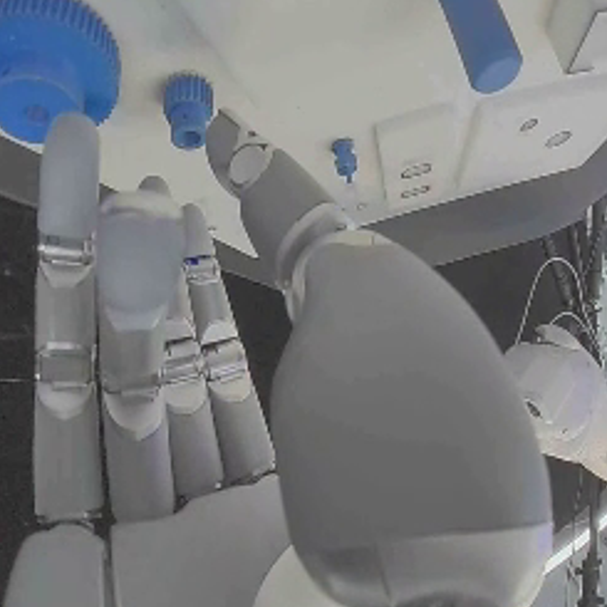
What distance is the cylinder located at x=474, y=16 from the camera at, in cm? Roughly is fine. 8 centimetres.
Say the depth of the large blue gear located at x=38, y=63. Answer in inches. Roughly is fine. 3 inches.
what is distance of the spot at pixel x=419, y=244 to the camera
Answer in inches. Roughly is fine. 19 inches.
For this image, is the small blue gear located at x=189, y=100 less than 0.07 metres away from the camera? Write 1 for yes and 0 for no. 0
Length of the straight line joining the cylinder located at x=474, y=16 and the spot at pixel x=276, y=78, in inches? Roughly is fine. 3 inches.
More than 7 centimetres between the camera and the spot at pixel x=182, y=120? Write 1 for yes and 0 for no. 1
